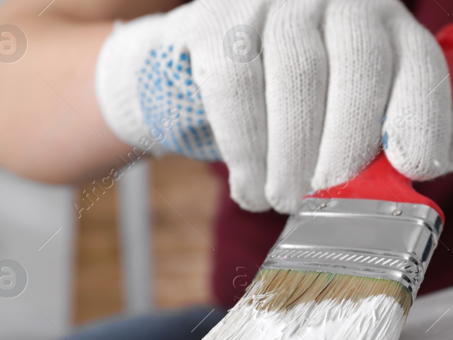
Give me the range from the camera to the paint brush at (330, 285). Answer in a sentence.
Answer:
The scene depth at the paint brush at (330, 285) is 48.4 cm.
Could you estimate how far the white knitted glove at (287, 85) is from the camera? Answer in a sentence.
Answer:
From the look of it, the white knitted glove at (287, 85) is 52.2 cm from the camera.
Between the glove cuff at (125, 76) and the brush bristles at (299, 338), which is at greater depth? Answer in a sentence.
Answer:
Between the glove cuff at (125, 76) and the brush bristles at (299, 338), the one lying at greater depth is the glove cuff.
Depth of point (432, 164) from the viewer? Tell me briefly.
Answer:
From the lens, point (432, 164) is about 52.4 cm away.
Point (394, 255) — depth? Tell me briefly.
Answer:
The scene depth at point (394, 255) is 48.1 cm.
Length of the straight line joining the white knitted glove at (287, 85) and point (389, 76)? Answer in a sentence.
Answer:
The estimated distance from point (389, 76) to the white knitted glove at (287, 85) is 4.6 cm.
